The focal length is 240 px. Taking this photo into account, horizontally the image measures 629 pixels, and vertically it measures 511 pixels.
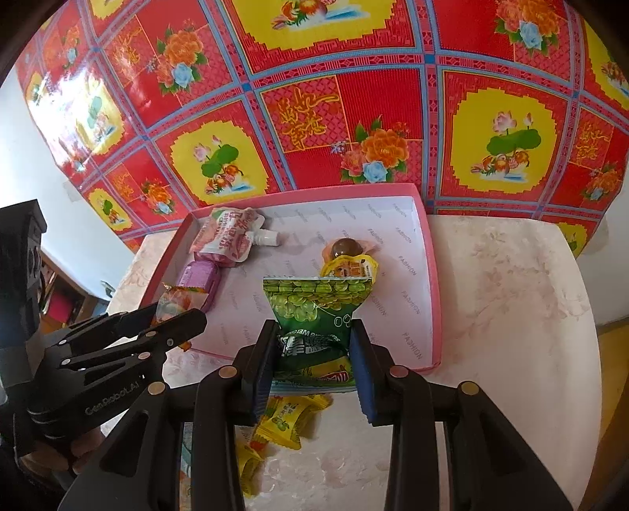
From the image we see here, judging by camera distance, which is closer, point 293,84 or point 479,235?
point 293,84

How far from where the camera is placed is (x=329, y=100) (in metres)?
0.163

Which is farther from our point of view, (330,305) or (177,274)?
(177,274)

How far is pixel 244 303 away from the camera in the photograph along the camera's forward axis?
217 mm

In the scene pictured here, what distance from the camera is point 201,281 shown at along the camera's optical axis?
224 millimetres

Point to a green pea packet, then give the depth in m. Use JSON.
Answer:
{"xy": [315, 311], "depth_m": 0.111}

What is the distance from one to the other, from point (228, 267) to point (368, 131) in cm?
19.2

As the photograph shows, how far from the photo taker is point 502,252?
175 millimetres

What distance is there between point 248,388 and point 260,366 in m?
0.011

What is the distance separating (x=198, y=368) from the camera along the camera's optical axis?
188mm

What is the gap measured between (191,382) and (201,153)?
0.232 m

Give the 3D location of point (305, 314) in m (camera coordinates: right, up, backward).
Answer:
(-0.005, -0.024, -0.111)

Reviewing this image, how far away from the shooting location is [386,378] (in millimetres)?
73

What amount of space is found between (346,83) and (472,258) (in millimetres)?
182

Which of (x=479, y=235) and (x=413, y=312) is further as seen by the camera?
(x=479, y=235)

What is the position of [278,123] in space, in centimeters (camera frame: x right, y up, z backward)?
(-3.2, 12.4, -18.7)

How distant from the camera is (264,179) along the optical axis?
24.3 cm

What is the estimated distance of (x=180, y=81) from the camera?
0.150 metres
